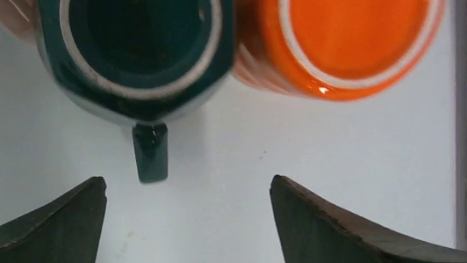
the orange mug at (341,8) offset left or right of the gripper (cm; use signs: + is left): -6
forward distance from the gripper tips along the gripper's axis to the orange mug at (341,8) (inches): 2
